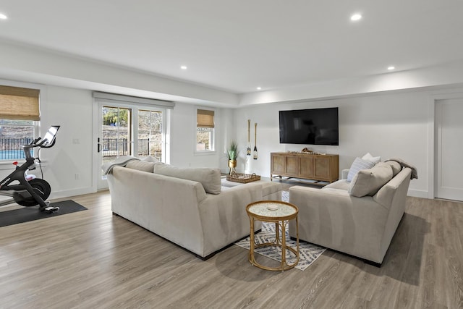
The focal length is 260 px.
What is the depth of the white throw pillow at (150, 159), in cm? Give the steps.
Edge pixels: (141, 158), (158, 160)
Physical size ≈ 26.1 cm
Apparent size = √((158 − 141)² + (160 − 158)²) = 17 px
Distance from the camera = focal length × physical size ÷ apparent size = 260 × 26.1 ÷ 17 = 399.2 cm
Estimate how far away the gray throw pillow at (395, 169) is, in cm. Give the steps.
Edge pixels: (387, 160), (395, 175)
Physical size ≈ 22.3 cm
Apparent size = √((395 − 387)² + (175 − 160)²) = 17 px
Distance from the camera = focal length × physical size ÷ apparent size = 260 × 22.3 ÷ 17 = 341.1 cm
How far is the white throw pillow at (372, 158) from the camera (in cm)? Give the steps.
Edge pixels: (363, 155), (380, 161)
Physical size ≈ 30.6 cm
Apparent size = √((380 − 363)² + (161 − 155)²) = 18 px
Distance from the camera = focal length × physical size ÷ apparent size = 260 × 30.6 ÷ 18 = 442.0 cm
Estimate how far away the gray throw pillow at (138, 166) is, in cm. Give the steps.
Edge pixels: (126, 163), (153, 168)
Physical size ≈ 36.7 cm
Apparent size = √((153 − 126)² + (168 − 163)²) = 27 px
Distance from the camera = focal length × physical size ÷ apparent size = 260 × 36.7 ÷ 27 = 353.4 cm
